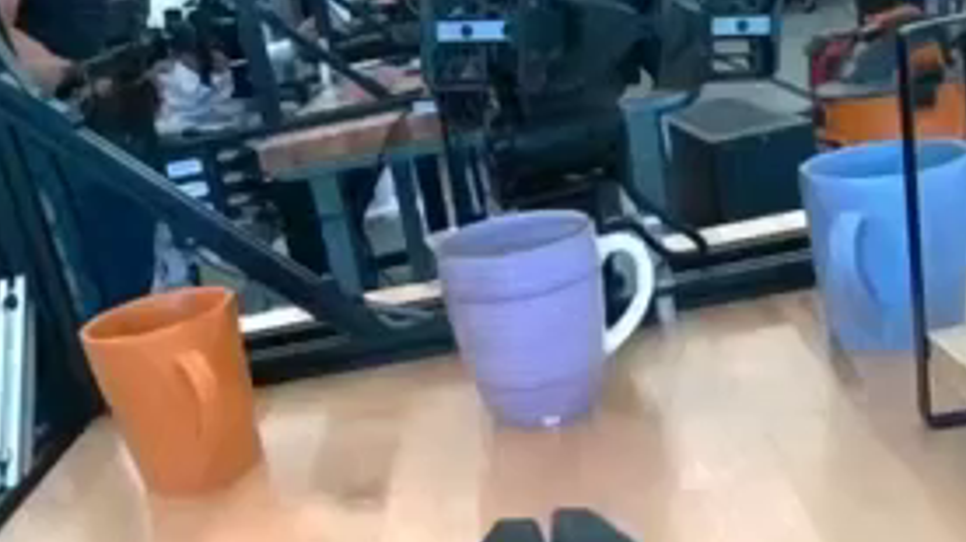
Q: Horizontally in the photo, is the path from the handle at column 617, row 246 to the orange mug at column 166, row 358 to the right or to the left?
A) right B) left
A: B
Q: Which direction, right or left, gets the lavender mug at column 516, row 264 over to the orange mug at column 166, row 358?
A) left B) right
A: A
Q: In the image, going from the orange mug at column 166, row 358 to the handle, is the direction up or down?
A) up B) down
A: A
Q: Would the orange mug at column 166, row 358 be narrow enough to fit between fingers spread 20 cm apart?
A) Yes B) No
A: A
